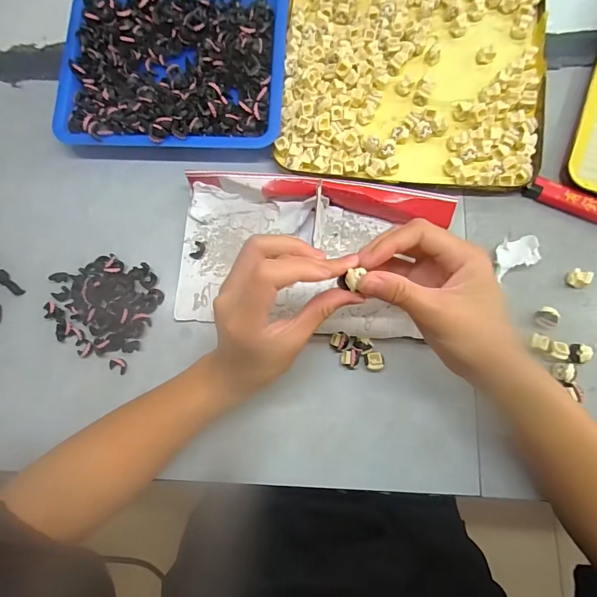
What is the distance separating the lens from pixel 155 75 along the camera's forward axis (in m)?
0.369

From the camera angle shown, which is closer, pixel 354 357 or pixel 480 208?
pixel 354 357

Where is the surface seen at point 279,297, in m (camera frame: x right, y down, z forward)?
(-0.019, 0.000, 0.333)

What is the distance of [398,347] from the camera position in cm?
32.5

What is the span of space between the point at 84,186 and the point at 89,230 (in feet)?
0.156

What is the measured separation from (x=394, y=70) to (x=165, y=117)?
22.1cm

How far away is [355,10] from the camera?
378 mm

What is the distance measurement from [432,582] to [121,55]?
21.73 inches

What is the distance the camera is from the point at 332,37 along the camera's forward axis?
14.57 inches

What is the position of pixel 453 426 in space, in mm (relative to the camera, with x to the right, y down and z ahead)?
(128, 109, 316)

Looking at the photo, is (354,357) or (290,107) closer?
(354,357)

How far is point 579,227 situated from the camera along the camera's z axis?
1.156ft

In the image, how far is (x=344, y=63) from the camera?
0.355 metres

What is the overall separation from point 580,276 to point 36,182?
50.9 centimetres

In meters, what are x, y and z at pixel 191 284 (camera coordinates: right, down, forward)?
(-0.101, -0.012, 0.334)

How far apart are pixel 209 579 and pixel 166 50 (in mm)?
485

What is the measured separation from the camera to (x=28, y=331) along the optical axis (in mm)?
322

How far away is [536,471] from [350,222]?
0.811 ft

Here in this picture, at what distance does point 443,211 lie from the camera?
0.328 meters

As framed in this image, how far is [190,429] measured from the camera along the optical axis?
0.920ft

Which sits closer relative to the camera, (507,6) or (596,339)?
(596,339)
